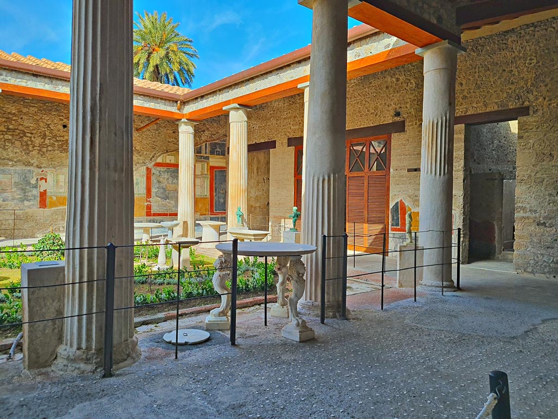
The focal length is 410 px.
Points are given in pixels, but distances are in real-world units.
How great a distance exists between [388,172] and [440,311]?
23.1ft

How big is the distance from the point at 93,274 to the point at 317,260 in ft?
8.10

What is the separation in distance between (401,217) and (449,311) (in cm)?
625

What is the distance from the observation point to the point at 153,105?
523 inches

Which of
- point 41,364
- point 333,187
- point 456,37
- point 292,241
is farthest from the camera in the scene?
point 292,241

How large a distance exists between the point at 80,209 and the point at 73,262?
0.41 m

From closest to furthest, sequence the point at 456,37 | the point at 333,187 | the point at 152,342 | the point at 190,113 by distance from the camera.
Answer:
1. the point at 152,342
2. the point at 333,187
3. the point at 456,37
4. the point at 190,113

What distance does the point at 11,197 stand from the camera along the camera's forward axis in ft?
43.8

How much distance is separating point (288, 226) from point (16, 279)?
871 centimetres

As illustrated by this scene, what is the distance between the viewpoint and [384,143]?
38.7 feet

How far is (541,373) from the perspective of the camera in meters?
3.24

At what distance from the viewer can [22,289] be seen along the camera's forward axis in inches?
122

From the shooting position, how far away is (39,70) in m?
11.2

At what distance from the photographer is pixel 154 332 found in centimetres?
459

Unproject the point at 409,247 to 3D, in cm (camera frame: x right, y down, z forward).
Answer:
(222, 64, 691)

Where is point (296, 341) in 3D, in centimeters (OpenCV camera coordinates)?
(17, 125, 385)

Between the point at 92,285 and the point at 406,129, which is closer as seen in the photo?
the point at 92,285

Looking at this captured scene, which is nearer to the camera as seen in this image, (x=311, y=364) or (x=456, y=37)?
(x=311, y=364)

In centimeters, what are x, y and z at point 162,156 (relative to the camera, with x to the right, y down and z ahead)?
(-482, -218, 1684)

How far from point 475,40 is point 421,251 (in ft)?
18.7

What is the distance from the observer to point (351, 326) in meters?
4.40

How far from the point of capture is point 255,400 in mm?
2645

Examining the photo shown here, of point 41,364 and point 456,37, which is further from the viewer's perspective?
point 456,37
